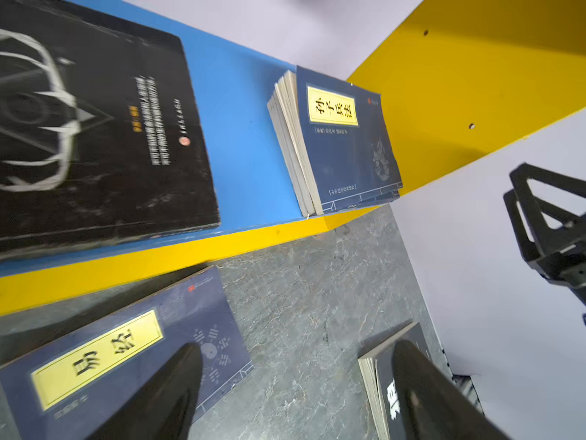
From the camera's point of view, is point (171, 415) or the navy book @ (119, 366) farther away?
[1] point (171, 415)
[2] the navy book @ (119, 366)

[2]

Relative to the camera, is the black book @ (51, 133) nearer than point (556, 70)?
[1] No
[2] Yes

[2]

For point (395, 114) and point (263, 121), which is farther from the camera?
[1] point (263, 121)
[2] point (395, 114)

[2]

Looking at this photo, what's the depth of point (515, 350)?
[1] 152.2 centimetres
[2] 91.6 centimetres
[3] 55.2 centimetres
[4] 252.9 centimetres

[3]

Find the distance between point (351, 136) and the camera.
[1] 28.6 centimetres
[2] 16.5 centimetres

[1]

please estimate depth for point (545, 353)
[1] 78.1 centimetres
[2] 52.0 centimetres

[2]

